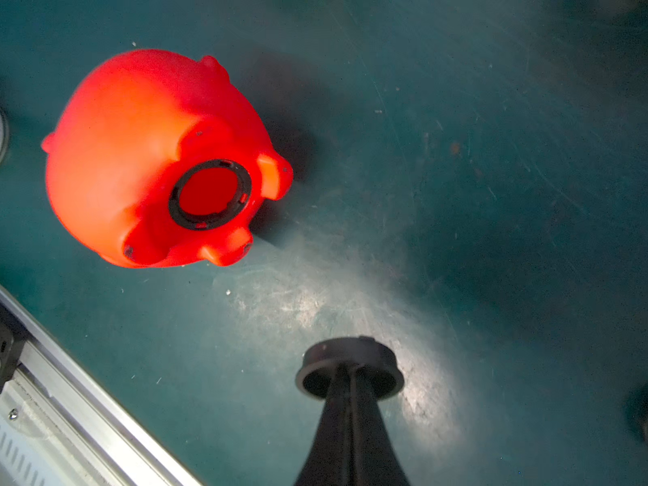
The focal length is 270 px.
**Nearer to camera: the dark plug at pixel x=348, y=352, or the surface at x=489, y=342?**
dark plug at pixel x=348, y=352

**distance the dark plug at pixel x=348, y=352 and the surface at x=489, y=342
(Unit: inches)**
4.5

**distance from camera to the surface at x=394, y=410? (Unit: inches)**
7.0

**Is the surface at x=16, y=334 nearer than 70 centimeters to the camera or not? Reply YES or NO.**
YES

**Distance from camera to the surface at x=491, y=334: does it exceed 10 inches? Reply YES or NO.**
NO

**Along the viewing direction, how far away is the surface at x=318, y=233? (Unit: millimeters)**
198

